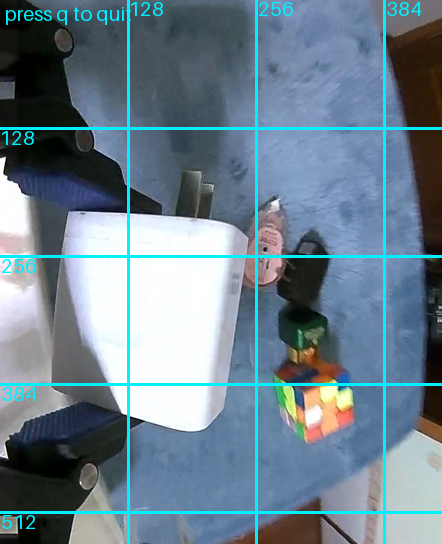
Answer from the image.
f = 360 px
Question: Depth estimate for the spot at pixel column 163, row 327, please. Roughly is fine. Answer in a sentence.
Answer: Relative to the camera, the spot at pixel column 163, row 327 sits at a depth of 10 cm.

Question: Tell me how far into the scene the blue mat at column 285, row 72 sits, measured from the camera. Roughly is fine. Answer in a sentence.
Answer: Measured from the camera, the blue mat at column 285, row 72 is 31 cm away.

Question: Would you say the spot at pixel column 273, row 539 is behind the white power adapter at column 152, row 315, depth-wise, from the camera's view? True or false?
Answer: true

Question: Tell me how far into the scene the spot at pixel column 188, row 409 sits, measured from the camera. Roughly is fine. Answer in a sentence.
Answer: The z-distance from the camera to the spot at pixel column 188, row 409 is 10 cm.

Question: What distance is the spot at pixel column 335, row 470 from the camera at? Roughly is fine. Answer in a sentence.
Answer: Looking through the camera, the spot at pixel column 335, row 470 is about 37 cm away.

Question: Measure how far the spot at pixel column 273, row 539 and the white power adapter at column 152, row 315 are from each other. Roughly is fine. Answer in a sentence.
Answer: The Euclidean distance from the spot at pixel column 273, row 539 to the white power adapter at column 152, row 315 measures 157 cm.

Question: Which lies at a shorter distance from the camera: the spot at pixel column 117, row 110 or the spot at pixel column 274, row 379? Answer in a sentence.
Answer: Between the spot at pixel column 117, row 110 and the spot at pixel column 274, row 379, the one that comes first in depth is the spot at pixel column 117, row 110.

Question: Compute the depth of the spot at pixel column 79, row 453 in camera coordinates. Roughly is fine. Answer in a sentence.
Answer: The distance from the camera to the spot at pixel column 79, row 453 is 7 cm.

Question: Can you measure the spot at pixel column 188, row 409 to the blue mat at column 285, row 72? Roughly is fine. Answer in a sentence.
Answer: Between the spot at pixel column 188, row 409 and the blue mat at column 285, row 72, the distance is 32 cm.

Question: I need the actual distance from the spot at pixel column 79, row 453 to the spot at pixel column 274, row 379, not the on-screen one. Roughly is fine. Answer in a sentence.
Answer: The distance from the spot at pixel column 79, row 453 to the spot at pixel column 274, row 379 is 27 cm.

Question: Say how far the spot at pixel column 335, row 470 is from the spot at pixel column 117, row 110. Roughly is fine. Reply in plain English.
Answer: Straight-line distance, the spot at pixel column 335, row 470 to the spot at pixel column 117, row 110: 45 cm.

